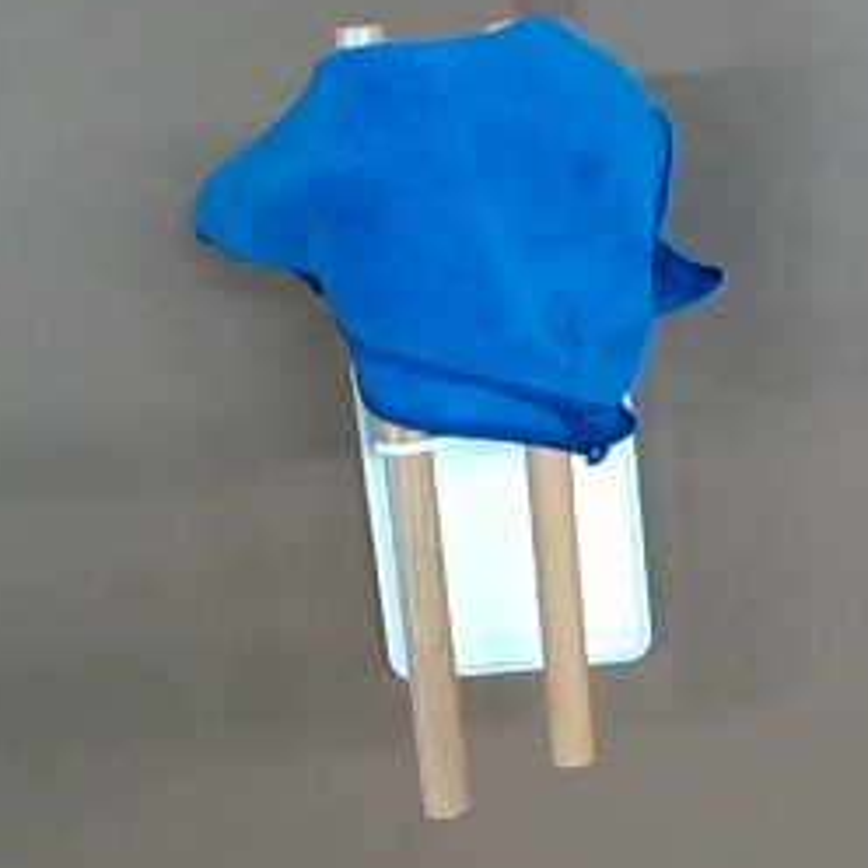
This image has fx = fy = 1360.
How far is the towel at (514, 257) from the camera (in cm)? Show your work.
Physical size ≈ 12.9 cm
Edges: (322, 61), (631, 376)
Size in the image = √((631 − 322)² + (376 − 61)²) = 441 px
Depth = focal length × physical size / size in the image = 1360 × 12.9 / 441 = 39.8 cm
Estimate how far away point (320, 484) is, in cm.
53.5
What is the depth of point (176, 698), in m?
0.553
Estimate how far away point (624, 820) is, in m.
0.563
